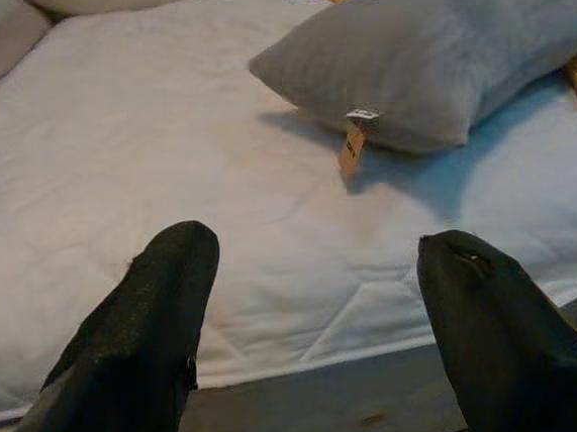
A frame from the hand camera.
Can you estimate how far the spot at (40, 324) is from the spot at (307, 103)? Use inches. Roughly 12.8 inches.
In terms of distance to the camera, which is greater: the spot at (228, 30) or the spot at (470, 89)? The spot at (228, 30) is further.
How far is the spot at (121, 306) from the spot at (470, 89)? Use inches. Around 13.2 inches.
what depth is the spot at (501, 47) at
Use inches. It's roughly 14.3 inches from the lens.
